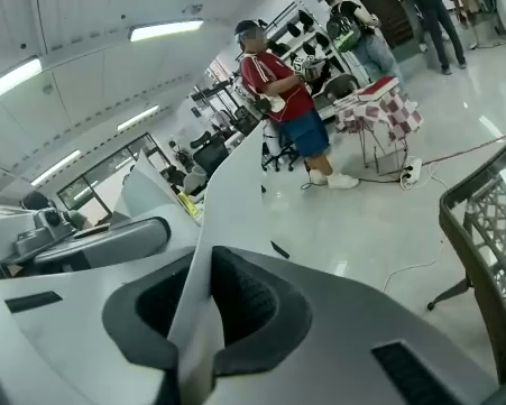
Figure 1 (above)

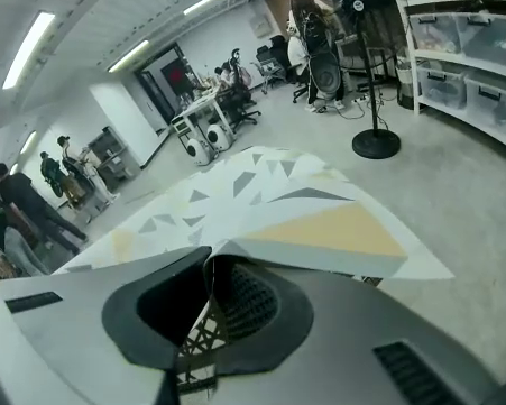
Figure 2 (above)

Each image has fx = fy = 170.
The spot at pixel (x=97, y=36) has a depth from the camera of 1.23 m.
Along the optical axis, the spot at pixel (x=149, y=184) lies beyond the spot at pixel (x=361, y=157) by 1.32 m.
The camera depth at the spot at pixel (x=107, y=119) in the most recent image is 2.55 m.
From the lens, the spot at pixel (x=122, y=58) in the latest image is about 2.10 m away.
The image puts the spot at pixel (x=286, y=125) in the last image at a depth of 2.26 m.
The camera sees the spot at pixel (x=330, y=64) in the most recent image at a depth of 1.48 m.
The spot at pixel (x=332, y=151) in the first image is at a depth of 2.15 m.
